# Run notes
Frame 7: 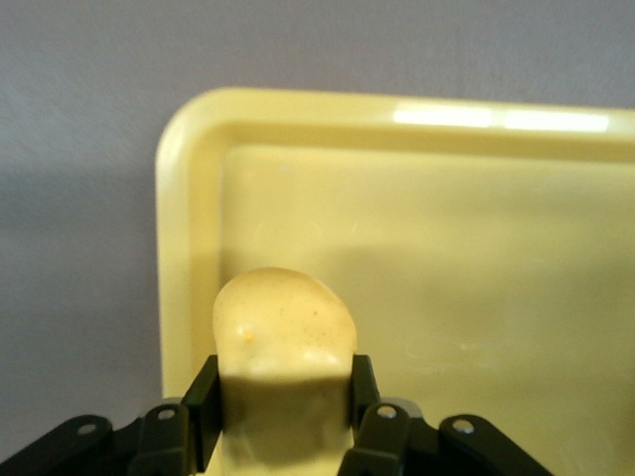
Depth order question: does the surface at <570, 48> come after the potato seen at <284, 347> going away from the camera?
Yes.
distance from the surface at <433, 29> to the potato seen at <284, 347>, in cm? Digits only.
17.3
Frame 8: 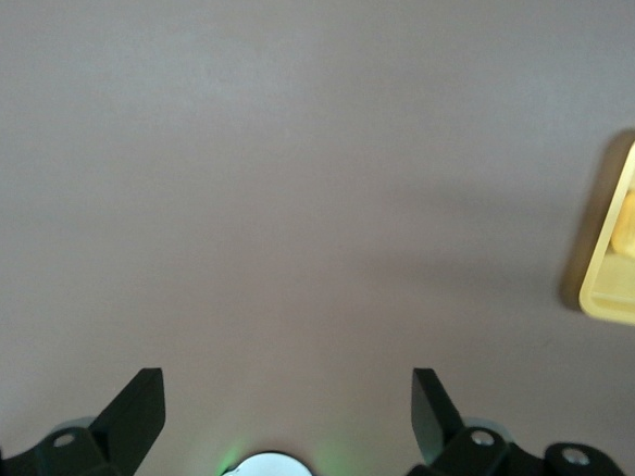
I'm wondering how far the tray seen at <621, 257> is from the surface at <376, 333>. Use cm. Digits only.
35.8
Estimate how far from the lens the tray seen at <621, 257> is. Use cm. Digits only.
58.4
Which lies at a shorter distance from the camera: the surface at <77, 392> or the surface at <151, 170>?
surface at <151, 170>
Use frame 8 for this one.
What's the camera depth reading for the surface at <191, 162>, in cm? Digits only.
59.2
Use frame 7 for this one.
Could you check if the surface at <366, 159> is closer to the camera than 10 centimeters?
No.
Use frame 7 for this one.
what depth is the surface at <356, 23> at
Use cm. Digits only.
20.8
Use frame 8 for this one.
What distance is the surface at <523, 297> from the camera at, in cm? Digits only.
60.5
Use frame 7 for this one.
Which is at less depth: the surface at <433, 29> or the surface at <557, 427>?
surface at <433, 29>
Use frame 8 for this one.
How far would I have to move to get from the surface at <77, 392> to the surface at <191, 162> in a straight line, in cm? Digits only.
44.6
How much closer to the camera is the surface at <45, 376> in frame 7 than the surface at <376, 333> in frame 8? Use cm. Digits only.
39.5
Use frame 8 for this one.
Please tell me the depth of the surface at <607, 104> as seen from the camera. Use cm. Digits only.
53.6
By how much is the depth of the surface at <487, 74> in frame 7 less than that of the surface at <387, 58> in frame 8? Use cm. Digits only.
32.7
